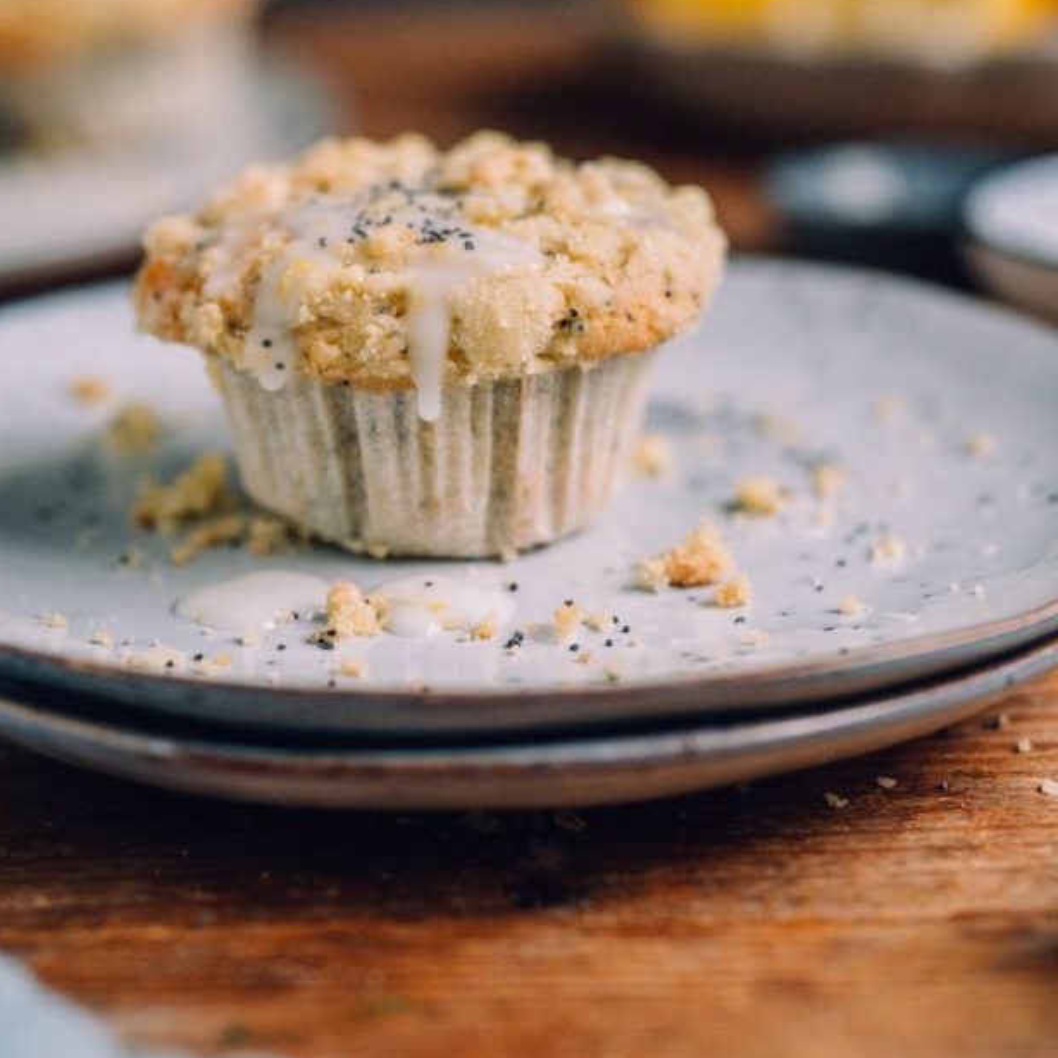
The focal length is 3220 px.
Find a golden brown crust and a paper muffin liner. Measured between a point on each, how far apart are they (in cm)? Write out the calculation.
Golden brown crust: at (419, 233), depth ≈ 46.2 cm
Paper muffin liner: at (440, 464), depth ≈ 46.7 cm
Difference in the image plane ≈ 3.3 cm
Depth difference = 46.7 − 46.2 = 0.5 cm
Total distance = √(difference in the image plane² + depth difference²) = √(3.3² + 0.5²) = 3.3 cm
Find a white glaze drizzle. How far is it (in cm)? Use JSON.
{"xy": [419, 269], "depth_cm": 45.3}
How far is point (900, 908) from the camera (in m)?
0.398
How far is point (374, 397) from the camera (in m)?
0.465
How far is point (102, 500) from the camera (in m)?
0.489
